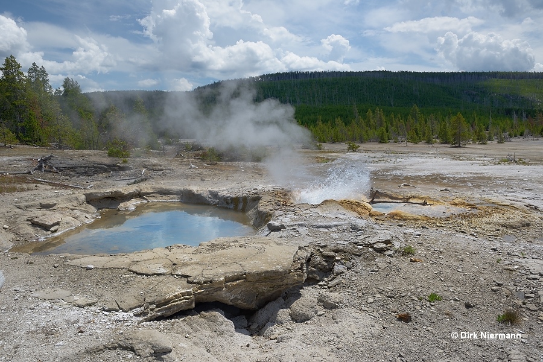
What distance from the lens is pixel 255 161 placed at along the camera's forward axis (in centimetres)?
2577

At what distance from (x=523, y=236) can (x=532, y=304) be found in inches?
118

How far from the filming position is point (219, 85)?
25203 millimetres

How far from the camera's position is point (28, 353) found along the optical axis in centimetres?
396

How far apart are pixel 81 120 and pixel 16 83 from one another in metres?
7.87

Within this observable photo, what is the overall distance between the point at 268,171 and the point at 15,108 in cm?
2845

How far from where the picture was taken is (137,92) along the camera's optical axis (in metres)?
46.3

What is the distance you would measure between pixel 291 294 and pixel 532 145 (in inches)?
1955

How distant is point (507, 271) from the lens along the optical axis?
19.3 ft

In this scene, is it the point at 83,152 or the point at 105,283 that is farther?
the point at 83,152

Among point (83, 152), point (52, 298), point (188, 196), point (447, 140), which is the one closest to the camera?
point (52, 298)

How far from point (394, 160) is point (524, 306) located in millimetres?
24722

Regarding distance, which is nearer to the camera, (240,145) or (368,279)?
(368,279)

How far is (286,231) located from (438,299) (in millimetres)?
3518

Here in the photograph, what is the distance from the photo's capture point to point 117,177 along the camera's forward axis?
18734 millimetres

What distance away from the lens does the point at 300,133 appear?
94.8ft

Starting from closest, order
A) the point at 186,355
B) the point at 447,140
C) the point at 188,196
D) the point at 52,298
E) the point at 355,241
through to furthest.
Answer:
the point at 186,355 → the point at 52,298 → the point at 355,241 → the point at 188,196 → the point at 447,140

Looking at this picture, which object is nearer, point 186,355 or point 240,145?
point 186,355

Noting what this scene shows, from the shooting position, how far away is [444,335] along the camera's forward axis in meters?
4.62

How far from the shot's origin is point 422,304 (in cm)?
523

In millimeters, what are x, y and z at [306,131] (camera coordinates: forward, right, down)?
(37594, 3820, -5415)

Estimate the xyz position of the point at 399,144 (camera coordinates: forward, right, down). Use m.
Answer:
(51.41, 19.22, -5.50)

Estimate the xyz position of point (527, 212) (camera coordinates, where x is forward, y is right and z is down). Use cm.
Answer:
(921, 689, 84)
